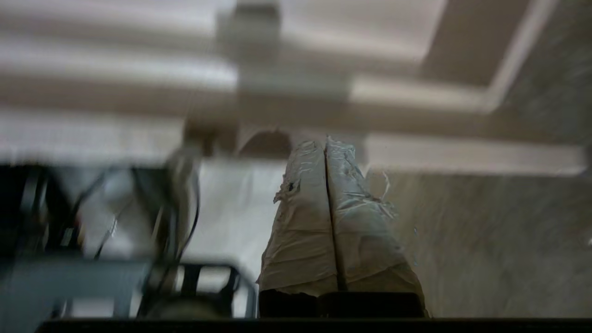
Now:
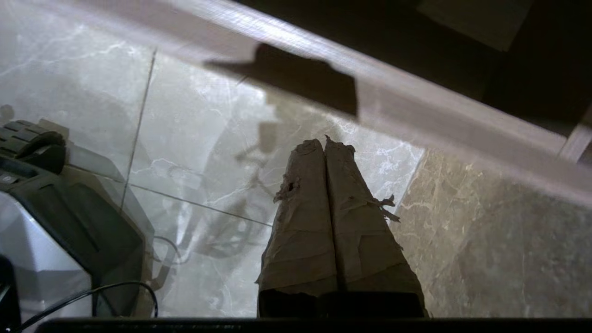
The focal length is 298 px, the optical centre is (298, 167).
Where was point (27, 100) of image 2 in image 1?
out of view
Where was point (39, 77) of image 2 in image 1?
out of view
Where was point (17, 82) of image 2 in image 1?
out of view
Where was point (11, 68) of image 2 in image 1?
out of view
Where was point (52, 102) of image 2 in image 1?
out of view
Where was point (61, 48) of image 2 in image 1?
out of view
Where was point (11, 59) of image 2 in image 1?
out of view
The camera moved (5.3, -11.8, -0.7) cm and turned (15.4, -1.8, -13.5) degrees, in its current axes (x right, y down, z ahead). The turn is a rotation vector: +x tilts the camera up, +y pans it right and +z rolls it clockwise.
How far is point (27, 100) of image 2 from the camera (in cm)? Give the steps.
Match in image 1: out of view, so can't triangulate
Estimated depth: about 50.4 cm
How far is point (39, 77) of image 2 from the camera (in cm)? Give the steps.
Match in image 1: out of view, so can't triangulate
Estimated depth: about 49.3 cm
